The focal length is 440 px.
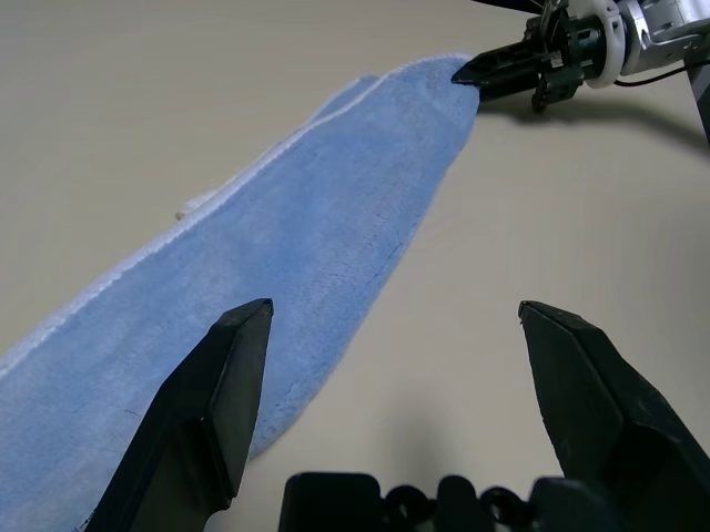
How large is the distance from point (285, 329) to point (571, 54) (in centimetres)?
27.7

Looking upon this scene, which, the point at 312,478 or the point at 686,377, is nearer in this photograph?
the point at 312,478

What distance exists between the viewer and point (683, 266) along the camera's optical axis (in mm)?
241

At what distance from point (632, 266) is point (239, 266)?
20.8 centimetres

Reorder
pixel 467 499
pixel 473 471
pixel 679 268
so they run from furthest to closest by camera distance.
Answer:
pixel 679 268
pixel 473 471
pixel 467 499

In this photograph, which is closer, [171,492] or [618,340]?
[171,492]

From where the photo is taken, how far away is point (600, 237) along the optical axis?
0.251 meters

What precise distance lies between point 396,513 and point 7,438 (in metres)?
0.151

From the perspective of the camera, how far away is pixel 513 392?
0.176 m

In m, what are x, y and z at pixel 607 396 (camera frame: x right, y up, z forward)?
(0.044, -0.022, 0.076)

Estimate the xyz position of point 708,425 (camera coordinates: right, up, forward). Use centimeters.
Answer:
(14.2, -6.3, 17.4)

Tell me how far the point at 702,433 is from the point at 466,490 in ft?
0.544

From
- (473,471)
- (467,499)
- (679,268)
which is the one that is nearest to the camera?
(467,499)

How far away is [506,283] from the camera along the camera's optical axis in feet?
0.715

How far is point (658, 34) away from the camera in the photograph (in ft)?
0.960

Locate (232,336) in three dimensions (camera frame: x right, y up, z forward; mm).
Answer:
(-26, -14, 92)

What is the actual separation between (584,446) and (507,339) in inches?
4.54

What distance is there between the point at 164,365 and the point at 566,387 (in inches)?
5.66

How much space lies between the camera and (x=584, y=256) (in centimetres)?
23.8

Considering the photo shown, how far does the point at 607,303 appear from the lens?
8.49 inches

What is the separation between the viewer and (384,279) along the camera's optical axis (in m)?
0.212

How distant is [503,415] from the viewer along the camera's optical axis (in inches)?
6.65

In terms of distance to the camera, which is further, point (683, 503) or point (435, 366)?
point (435, 366)
